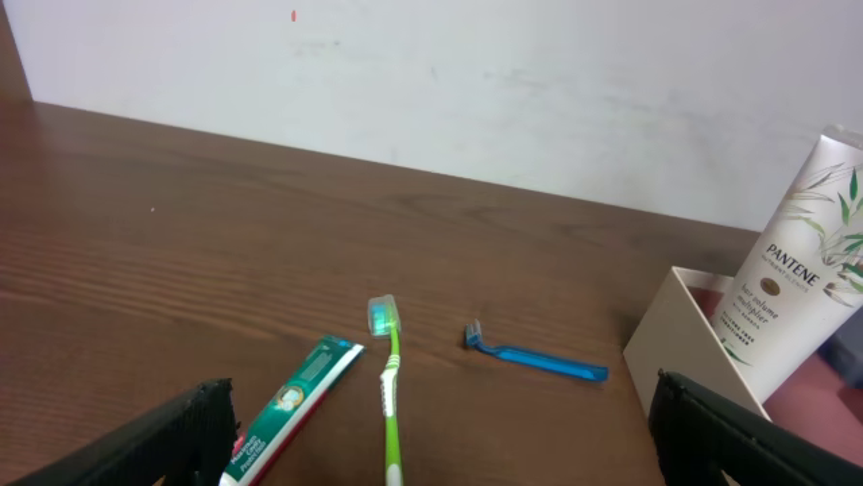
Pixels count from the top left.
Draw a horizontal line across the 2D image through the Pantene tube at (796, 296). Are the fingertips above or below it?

below

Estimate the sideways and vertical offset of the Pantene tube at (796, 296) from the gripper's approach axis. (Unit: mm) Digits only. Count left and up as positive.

-189, -52

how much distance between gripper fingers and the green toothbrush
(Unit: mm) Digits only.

239

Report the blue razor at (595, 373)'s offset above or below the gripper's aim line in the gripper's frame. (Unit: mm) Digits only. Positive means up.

-160

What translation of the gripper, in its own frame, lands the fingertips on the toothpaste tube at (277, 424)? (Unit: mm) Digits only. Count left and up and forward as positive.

86, -122, 100

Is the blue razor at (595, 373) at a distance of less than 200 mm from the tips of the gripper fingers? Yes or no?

no

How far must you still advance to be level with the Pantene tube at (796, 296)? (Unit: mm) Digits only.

121

